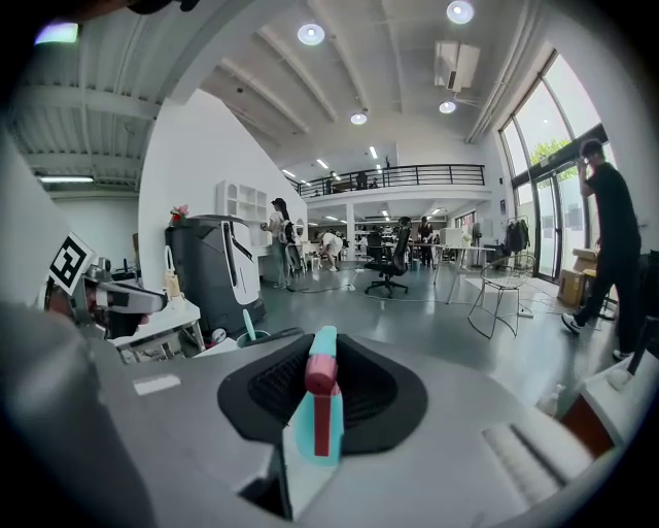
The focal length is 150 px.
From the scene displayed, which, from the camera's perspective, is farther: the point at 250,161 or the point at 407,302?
the point at 250,161

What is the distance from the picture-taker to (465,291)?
191.0 cm

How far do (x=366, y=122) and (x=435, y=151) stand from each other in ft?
8.823

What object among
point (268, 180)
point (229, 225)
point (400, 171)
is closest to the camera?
point (229, 225)

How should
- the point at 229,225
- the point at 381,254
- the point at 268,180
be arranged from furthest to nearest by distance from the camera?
the point at 381,254 → the point at 268,180 → the point at 229,225

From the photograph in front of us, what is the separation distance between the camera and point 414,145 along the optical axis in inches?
169.16

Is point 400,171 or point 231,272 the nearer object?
point 231,272

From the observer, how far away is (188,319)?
22.86 inches

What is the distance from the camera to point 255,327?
1.314m

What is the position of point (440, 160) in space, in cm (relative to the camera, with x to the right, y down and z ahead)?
(381.5, -329.4, 404.1)

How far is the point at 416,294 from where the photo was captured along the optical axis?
2.016 m

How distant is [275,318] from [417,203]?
5592 millimetres

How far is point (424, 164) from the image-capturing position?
4272 millimetres

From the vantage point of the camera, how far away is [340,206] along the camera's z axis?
19.026 feet

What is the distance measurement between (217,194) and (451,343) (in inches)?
133.52

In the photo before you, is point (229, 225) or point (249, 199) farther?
point (249, 199)

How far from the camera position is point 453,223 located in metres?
5.517

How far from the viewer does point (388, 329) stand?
1252mm

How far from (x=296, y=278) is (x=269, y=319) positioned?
5.645ft

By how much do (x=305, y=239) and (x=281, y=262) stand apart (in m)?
2.077

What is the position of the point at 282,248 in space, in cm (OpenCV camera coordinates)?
(-74.3, -17.2, 255.8)

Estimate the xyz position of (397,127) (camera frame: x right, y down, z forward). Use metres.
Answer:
(2.529, -4.652, 4.281)

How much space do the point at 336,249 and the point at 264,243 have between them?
1814mm
